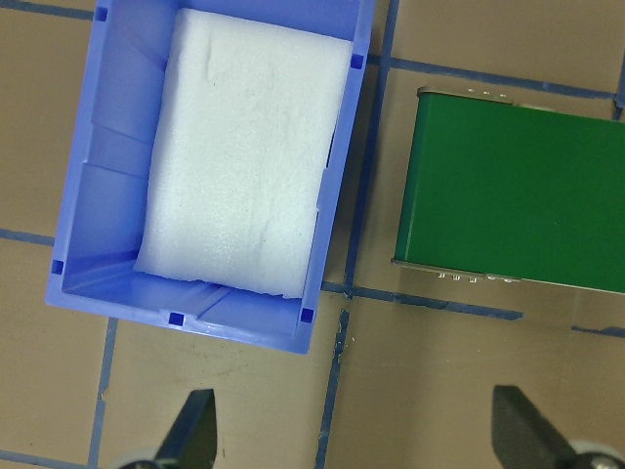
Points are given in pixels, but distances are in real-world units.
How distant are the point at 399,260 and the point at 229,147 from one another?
196 mm

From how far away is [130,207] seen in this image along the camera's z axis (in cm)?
42.0

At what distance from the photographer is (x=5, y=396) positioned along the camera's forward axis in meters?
0.481

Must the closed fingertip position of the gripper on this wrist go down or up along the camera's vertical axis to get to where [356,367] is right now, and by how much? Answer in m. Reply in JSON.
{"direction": "down", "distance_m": 0.082}

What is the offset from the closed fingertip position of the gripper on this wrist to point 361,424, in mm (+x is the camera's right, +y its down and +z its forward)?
(35, 143, 316)

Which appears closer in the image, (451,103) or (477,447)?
(451,103)

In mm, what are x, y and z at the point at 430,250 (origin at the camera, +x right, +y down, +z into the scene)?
(100, 15, 399)

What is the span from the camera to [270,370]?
0.475 metres

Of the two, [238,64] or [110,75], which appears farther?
[238,64]

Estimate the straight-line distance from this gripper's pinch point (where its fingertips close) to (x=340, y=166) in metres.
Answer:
0.202

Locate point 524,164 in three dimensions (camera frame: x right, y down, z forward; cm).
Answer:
(18.3, -6.1, 39.6)

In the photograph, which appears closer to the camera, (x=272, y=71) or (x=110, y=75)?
(x=110, y=75)

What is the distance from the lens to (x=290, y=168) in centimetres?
43.8

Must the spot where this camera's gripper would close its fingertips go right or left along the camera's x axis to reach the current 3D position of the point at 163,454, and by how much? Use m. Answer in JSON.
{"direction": "left", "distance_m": 0.050}

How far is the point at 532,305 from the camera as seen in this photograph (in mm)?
469

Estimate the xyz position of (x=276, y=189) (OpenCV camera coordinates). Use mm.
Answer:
(-39, -43, 439)

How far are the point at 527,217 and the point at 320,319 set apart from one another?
8.75 inches

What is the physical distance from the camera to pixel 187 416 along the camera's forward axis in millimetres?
127

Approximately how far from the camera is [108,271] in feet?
1.314

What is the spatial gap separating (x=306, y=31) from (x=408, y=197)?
190 millimetres

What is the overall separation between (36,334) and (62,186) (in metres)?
0.160

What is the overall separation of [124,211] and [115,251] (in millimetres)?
37

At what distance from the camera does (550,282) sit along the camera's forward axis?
0.398 m

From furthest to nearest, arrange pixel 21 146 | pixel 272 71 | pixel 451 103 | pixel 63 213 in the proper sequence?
pixel 21 146
pixel 272 71
pixel 451 103
pixel 63 213

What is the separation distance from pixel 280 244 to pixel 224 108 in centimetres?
14.2

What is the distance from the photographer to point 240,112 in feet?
1.434

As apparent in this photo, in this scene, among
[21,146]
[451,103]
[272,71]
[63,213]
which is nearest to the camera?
[63,213]
